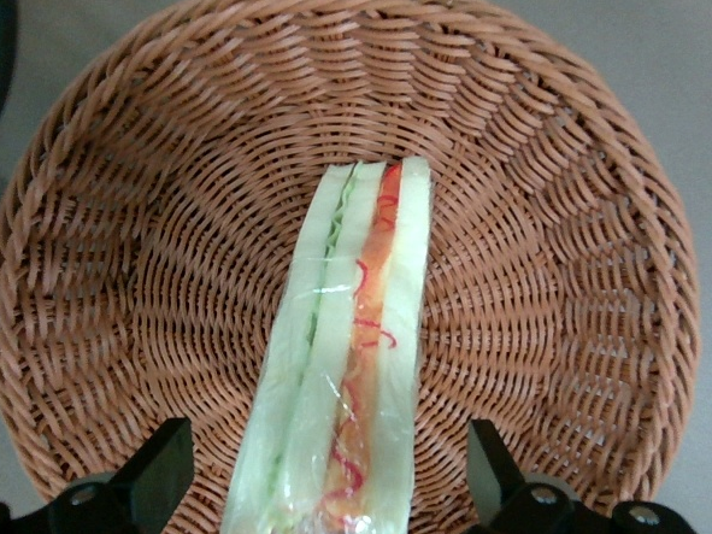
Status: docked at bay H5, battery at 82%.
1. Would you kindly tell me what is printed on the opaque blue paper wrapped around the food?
The food's wrapping is actually clear plastic rather than opaque blue paper.
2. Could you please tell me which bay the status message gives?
The status message gives bay H5.
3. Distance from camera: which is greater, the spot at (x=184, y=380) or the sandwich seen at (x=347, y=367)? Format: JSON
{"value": "spot at (x=184, y=380)"}
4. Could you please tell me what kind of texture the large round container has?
A woven wicker texture
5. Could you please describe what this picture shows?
A sandwich in clear plastic wrapping lies in a round brown wicker basket on a grey surface, with two black gripper fingers at the lower edge.
